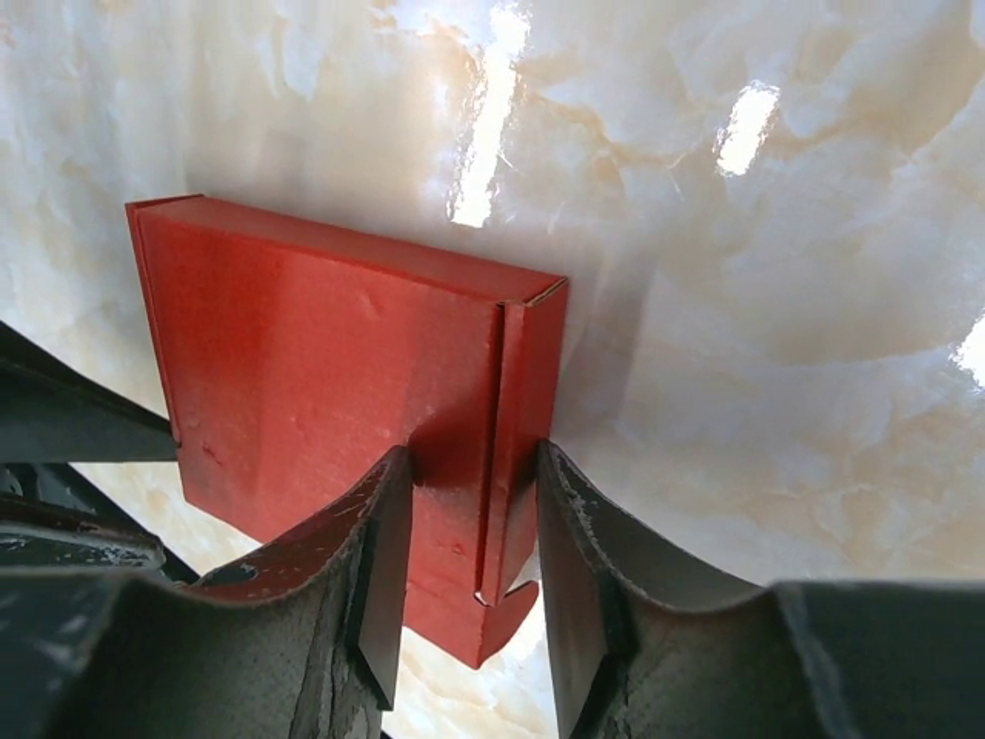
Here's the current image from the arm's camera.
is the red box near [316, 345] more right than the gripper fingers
No.
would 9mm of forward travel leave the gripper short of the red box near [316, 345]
Yes.
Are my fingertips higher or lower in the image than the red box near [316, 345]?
Lower.
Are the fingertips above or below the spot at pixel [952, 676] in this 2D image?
Above.
